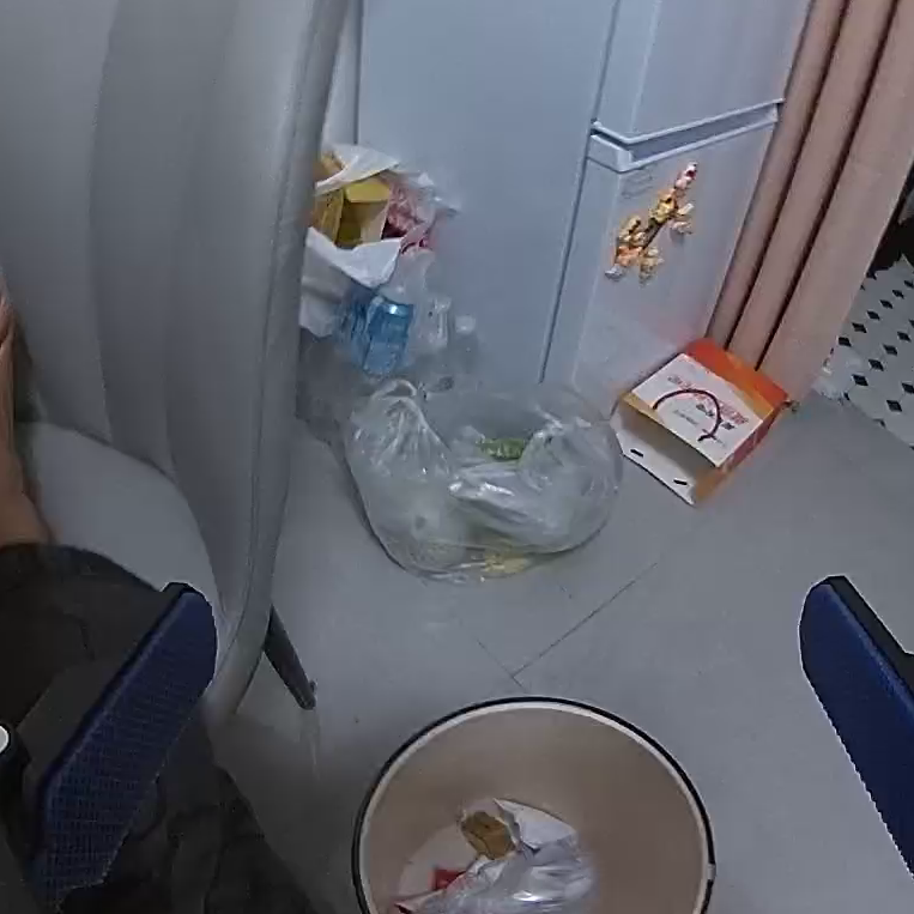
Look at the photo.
Which direction in the image, down or up, should the round beige bin at (561, 757) be moved toward the tissue box at (700, 411)? Format: JSON
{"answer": "up"}
If the robot picked up the tissue box at (700, 411), which horizontal direction would it need to carry it to reach the round beige bin at (561, 757)? Format: JSON
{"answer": "left"}
Is the tissue box at (700, 411) less than 40 centimeters in width? Format: JSON
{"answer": true}
